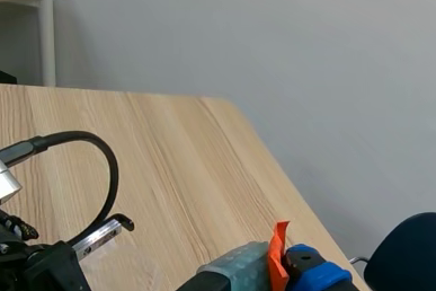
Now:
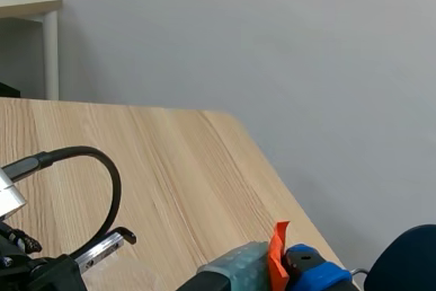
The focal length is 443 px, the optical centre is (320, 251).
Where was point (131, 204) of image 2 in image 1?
[129, 191]
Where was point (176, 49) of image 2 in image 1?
[174, 34]
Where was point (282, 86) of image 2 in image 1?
[281, 72]
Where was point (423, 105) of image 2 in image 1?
[424, 92]
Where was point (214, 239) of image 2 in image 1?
[214, 228]
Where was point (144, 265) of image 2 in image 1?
[143, 253]
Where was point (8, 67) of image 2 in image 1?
[4, 52]
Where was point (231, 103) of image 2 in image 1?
[230, 89]
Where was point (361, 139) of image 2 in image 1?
[361, 126]
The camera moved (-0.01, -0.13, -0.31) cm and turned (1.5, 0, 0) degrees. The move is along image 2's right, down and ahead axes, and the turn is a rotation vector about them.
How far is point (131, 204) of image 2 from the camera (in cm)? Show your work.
Same point in image 1: (129, 191)
Lens distortion: small
Corrected for the turn = (129, 191) rotated by (-1.5, 0, 0) degrees = (130, 203)
Shift in x = 130 - 131 = -1 px, too small to triangulate
Depth ≈ 67.4 cm
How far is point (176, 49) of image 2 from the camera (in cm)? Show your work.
Same point in image 1: (174, 34)
Lens distortion: small
Corrected for the turn = (174, 34) rotated by (-1.5, 0, 0) degrees = (176, 48)
Shift in y = 48 - 49 = -1 px, too small to triangulate
Depth ≈ 118.2 cm
